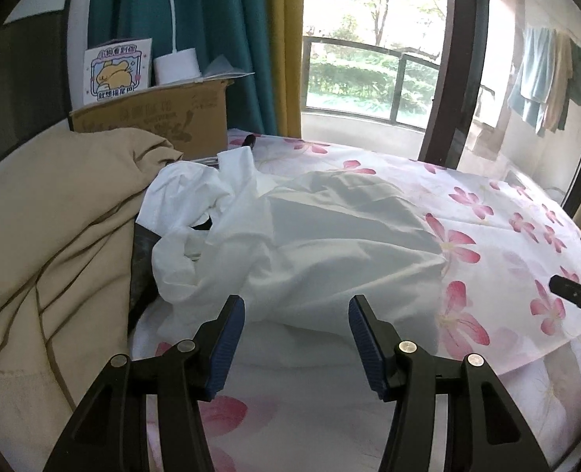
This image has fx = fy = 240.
How far is the spot at pixel [404, 79] from where the picture was taken (cm)? -> 143.1
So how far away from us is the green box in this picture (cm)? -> green box not found
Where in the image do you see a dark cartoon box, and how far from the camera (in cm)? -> no dark cartoon box in view
depth of the spot at pixel [128, 228]
Give it in cm. -> 15.3
